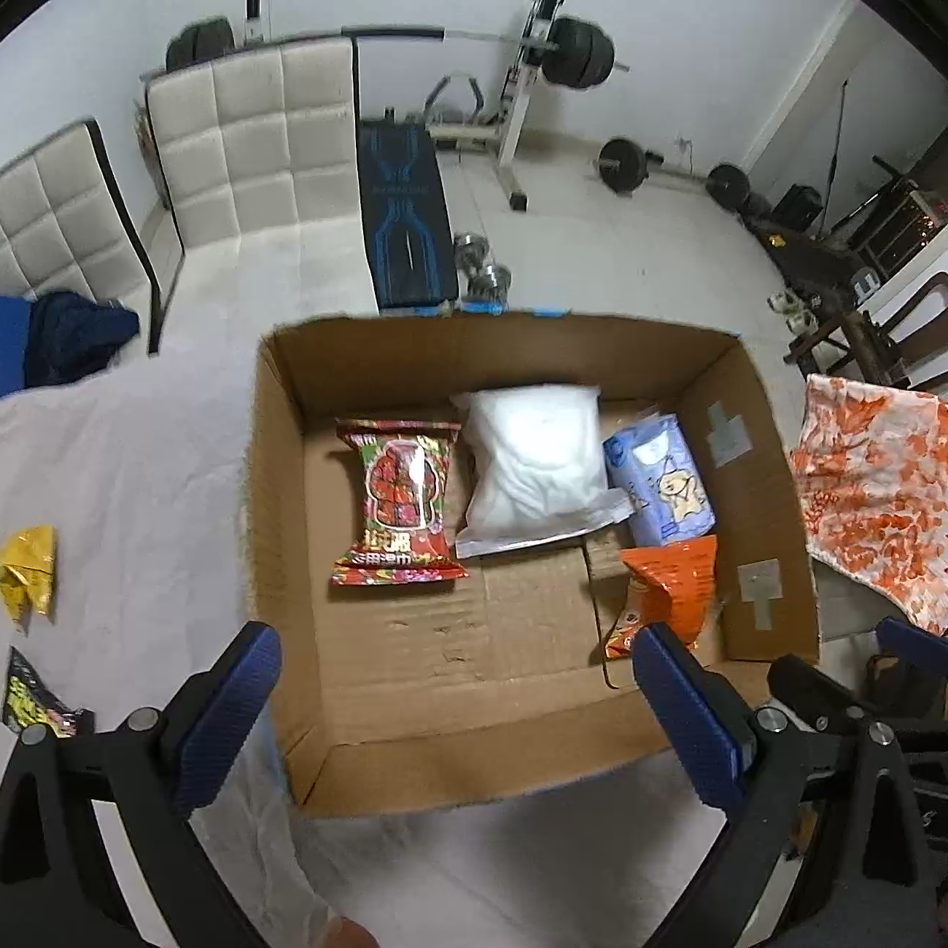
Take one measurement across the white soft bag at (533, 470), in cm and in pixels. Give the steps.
Physical span ≈ 10.5 cm
Edges: (519, 387), (546, 542)
Apparent span = √((546 − 519)² + (542 − 387)²) = 157 px
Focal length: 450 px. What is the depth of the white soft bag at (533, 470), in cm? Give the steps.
Distance = focal length × physical span / apparent span = 450 × 10.5 / 157 = 30.1 cm
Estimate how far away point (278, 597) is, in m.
0.214
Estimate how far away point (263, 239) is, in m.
0.753
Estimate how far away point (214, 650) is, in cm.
26.5
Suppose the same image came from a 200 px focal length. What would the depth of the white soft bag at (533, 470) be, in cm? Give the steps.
Distance = focal length × physical span / apparent span = 200 × 10.5 / 157 = 13.4 cm
